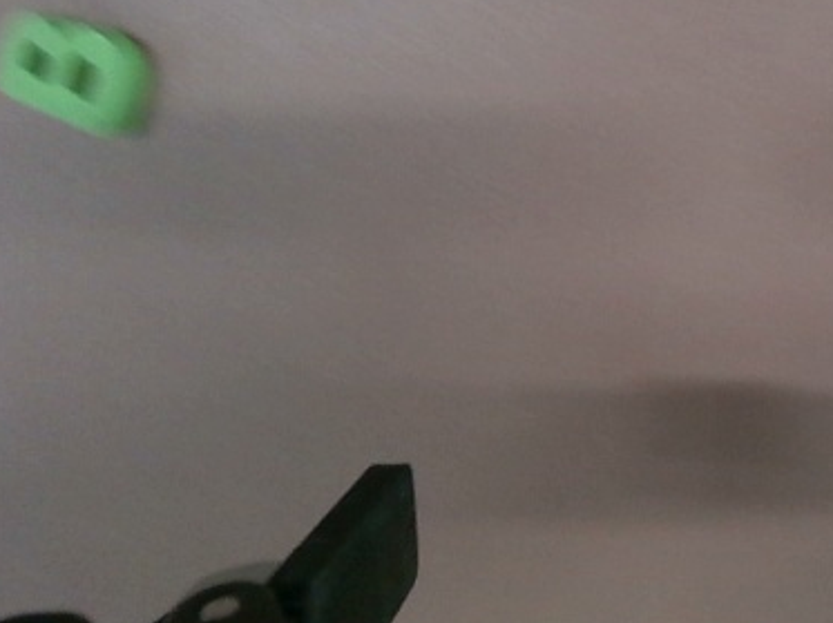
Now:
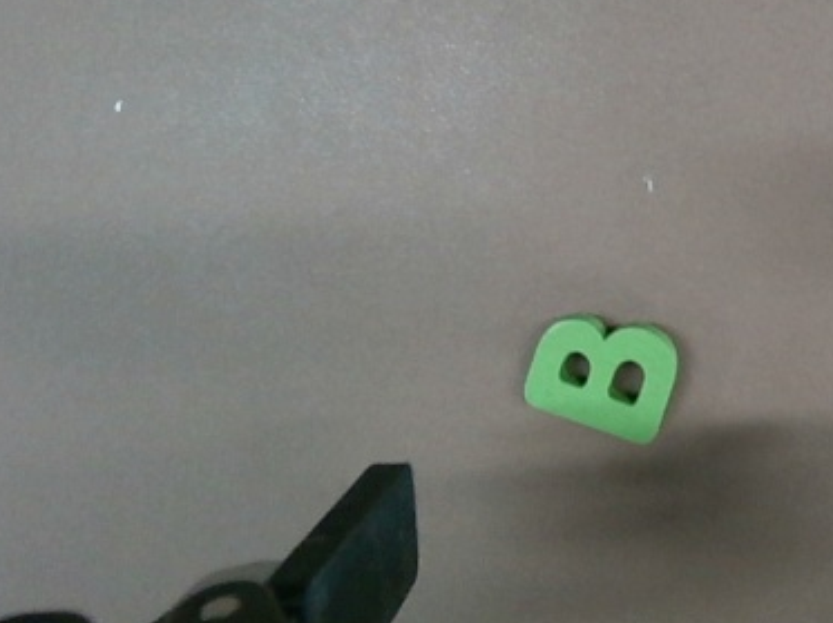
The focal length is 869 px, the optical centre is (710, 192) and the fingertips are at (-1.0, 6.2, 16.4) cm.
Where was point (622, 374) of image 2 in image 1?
[83, 73]
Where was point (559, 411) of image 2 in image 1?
[29, 102]
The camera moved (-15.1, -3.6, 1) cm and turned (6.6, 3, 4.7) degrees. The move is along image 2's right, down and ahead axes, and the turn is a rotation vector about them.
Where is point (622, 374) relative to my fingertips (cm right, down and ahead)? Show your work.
Match in image 1: (83, 73)
Lens distortion: small
Corrected for the turn = (83, 73) rotated by (-6.6, -3, -4.7) degrees = (11, 226)
Shift in x = 11 − 622 = -611 px
Pixels from centre = 11 − 710 = -699 px
Depth = (focal length × move right − pixels from centre × move ahead) / shift = (869 × (-15.1) − (-699) × 1) / (-611) = (-13121.9 − (-699)) / (-611) = -12422.9 / (-611) = 20.3 cm
Right of the camera = (x − centre x) × depth / focal length = (622 − 710) × 20.3 / 869 = -2.1 cm
Down from the camera = (y − centre y) × depth / focal length = (374 − 192) × 20.3 / 869 = 4.3 cm
From the fingertips = (right, down, depth) − fingertips = (-2.1, 4.3, 20.3) − (-1.0, 6.2, 16.4) = (-1.1, -1.9, 3.9) cm
Would the fingertips close on that exact spot? no
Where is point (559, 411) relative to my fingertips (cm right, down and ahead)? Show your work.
Match in image 1: (29, 102)
Lens distortion: small
Corrected for the turn = (29, 102) rotated by (-6.6, -3, -4.7) degrees = (-48, 261)
Shift in x = -48 − 559 = -607 px
Pixels from centre = -48 − 710 = -758 px
Depth = (focal length × move right − pixels from centre × move ahead) / shift = (869 × (-15.1) − (-758) × 1) / (-607) = (-13121.9 − (-758)) / (-607) = -12363.9 / (-607) = 20.4 cm
Right of the camera = (x − centre x) × depth / focal length = (559 − 710) × 20.4 / 869 = -3.5 cm
Down from the camera = (y − centre y) × depth / focal length = (411 − 192) × 20.4 / 869 = 5.1 cm
From the fingertips = (right, down, depth) − fingertips = (-3.5, 5.1, 20.4) − (-1.0, 6.2, 16.4) = (-2.5, -1.1, 4.0) cm
Would the fingertips close on that exact spot? no
